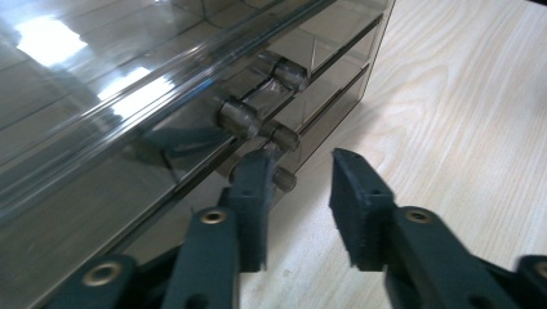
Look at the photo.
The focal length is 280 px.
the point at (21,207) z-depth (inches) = 2
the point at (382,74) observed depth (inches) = 9
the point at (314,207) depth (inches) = 6
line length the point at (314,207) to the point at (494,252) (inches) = 4
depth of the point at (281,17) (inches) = 3
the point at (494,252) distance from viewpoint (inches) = 6
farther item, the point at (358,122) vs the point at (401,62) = point at (401,62)
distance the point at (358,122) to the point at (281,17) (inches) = 5
